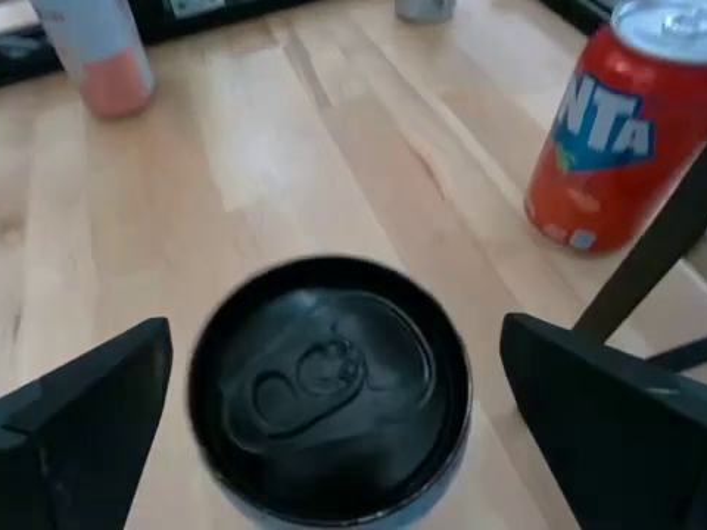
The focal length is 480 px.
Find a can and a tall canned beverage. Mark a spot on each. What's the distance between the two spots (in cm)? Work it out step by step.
Can: at (90, 27), depth ≈ 34.7 cm
Tall canned beverage: at (666, 65), depth ≈ 19.1 cm
Offset across the image ≈ 31.2 cm
Depth offset = 34.7 - 19.1 = 15.6 cm
Distance = √(offset across the image² + depth offset²) = √(31.2² + 15.6²) = 34.9 cm
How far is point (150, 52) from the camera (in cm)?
47.6
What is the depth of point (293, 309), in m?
0.103
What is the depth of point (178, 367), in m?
0.268
